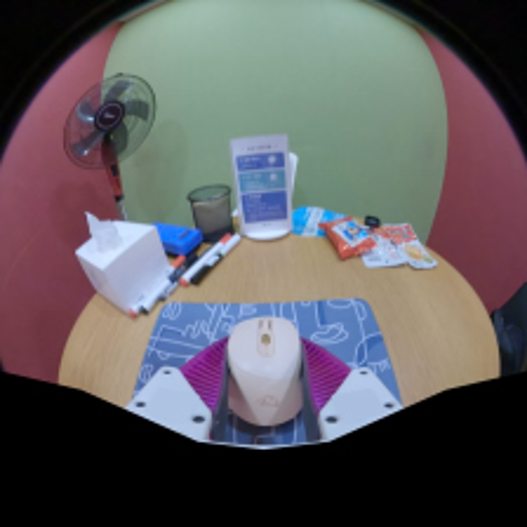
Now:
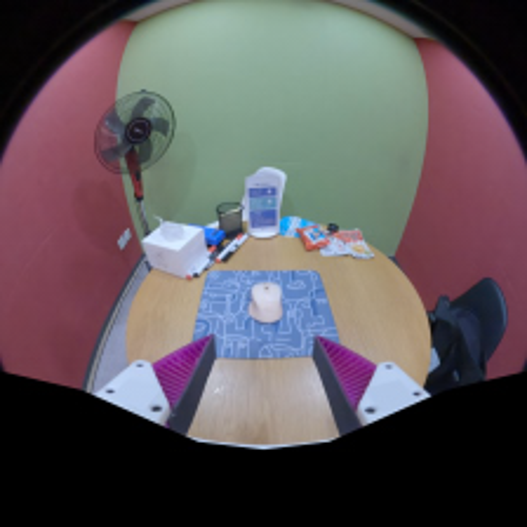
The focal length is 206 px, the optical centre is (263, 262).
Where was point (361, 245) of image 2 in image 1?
[416, 248]
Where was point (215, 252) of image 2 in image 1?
[181, 268]
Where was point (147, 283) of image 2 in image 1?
[84, 316]
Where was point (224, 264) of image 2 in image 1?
[194, 290]
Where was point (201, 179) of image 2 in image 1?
[194, 173]
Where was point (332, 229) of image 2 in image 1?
[372, 224]
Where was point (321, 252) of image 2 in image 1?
[364, 262]
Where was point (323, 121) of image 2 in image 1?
[337, 98]
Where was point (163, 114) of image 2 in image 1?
[141, 95]
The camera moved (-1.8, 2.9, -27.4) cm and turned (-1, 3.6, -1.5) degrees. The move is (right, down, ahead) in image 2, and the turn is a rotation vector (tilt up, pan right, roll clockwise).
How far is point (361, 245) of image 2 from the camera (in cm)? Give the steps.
Same point in image 1: (416, 248)
Lens distortion: too large to triangulate
Estimated depth ≈ 66.1 cm
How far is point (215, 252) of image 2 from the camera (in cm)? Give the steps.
Same point in image 1: (181, 268)
Lens distortion: too large to triangulate
Estimated depth ≈ 59.5 cm
